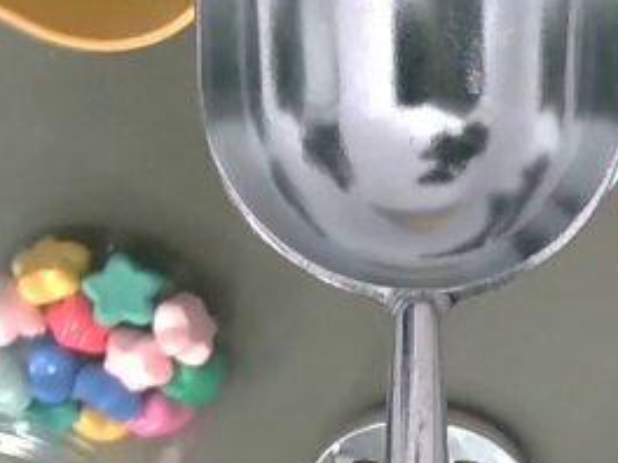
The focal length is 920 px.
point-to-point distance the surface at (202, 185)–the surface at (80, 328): 6 cm
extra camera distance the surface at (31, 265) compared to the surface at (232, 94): 18 cm
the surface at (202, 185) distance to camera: 30 cm
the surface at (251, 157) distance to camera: 12 cm
